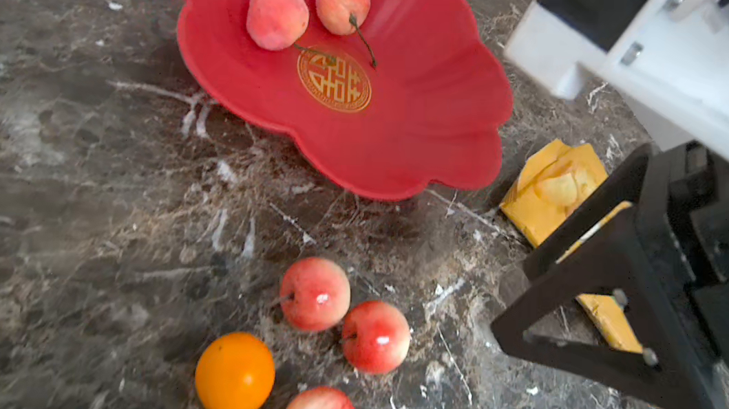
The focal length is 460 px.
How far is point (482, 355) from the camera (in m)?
0.296
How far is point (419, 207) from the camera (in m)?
0.329
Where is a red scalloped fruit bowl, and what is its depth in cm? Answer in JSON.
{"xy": [394, 127], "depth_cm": 35.1}
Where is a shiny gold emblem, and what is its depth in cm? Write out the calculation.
Location: (335, 78)
Opposite edges: (300, 78), (371, 86)
Apparent size = √((371 - 300)² + (86 - 78)²) = 71 px
True size ≈ 5.6 cm
Distance = focal length × true size / apparent size = 460 × 5.6 / 71 = 36.3 cm
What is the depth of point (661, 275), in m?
0.140
